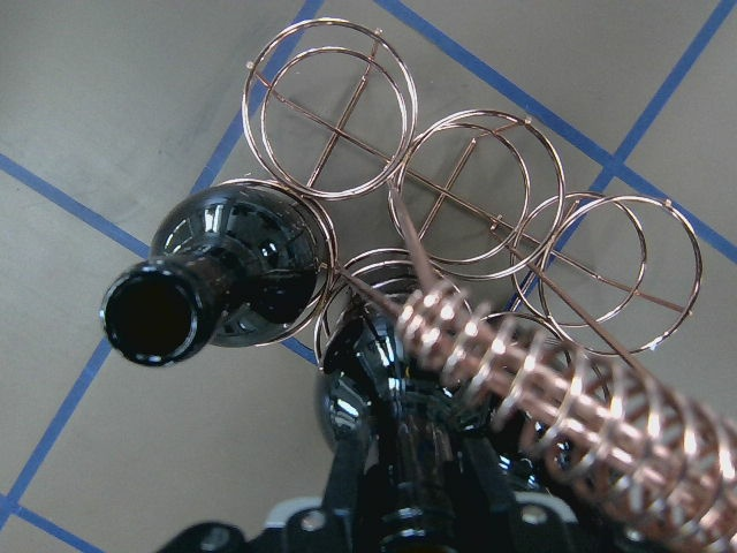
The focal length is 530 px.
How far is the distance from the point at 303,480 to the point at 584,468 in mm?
275

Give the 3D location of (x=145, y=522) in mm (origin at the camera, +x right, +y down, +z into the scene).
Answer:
(-185, 201, 427)

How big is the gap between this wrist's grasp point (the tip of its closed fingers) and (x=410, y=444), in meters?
0.009

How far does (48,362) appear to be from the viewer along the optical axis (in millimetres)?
402

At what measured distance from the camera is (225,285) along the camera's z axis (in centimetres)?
15.3

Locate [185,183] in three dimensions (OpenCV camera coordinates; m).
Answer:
(-0.135, -0.064, 0.380)

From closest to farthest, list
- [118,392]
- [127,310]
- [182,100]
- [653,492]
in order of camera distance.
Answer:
[127,310], [653,492], [182,100], [118,392]

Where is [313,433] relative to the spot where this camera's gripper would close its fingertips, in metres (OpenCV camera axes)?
(-0.059, 0.065, 0.255)

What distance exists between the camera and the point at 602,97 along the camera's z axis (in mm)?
372

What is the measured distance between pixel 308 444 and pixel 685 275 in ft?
1.03

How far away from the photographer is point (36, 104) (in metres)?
0.37

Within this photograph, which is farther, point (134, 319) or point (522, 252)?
point (522, 252)

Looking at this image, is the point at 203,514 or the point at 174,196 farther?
the point at 203,514

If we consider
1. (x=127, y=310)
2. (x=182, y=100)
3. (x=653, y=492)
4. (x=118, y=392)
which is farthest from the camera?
(x=118, y=392)

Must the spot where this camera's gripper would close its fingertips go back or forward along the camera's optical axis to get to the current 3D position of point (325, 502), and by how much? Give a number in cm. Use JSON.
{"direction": "back", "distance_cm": 4.3}

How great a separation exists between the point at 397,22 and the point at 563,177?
15.7 cm

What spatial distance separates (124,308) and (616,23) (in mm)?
371

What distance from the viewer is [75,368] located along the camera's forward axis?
40.3cm

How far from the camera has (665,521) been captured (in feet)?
0.57

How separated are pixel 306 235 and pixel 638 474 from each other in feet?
0.52

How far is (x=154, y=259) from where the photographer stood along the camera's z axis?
13.7 cm

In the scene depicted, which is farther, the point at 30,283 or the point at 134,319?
the point at 30,283

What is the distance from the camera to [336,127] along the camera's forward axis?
1.221 ft

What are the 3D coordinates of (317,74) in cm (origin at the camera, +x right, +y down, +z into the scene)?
(-4.0, -13.7, 36.7)

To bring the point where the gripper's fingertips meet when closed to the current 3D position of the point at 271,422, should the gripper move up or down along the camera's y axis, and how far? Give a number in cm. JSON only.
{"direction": "down", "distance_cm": 5.6}

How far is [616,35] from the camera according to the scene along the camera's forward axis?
365 millimetres

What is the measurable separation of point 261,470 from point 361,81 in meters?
0.30
